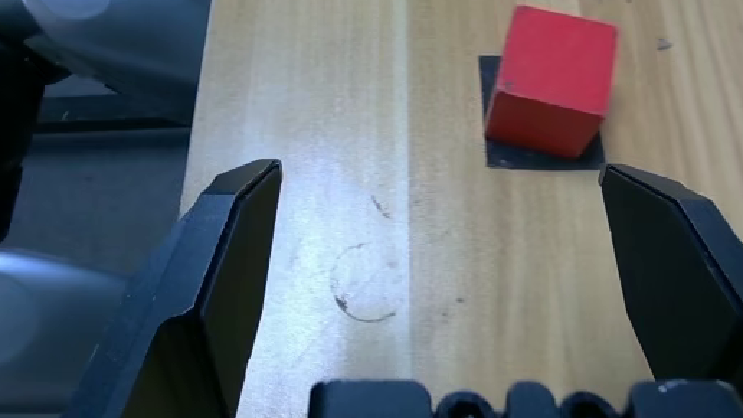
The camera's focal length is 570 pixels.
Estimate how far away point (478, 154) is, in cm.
23.9
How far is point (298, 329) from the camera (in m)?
0.211
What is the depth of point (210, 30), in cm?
26.5
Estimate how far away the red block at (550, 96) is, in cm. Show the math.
Actual span: about 5.5 cm
Endpoints: (537, 151), (570, 16)
Span in pixels = sqrt((570 - 537)^2 + (151 - 16)^2) = 139 px
Depth = focal length * actual span / span in pixels = 570 * 5.5 / 139 = 22.6 cm
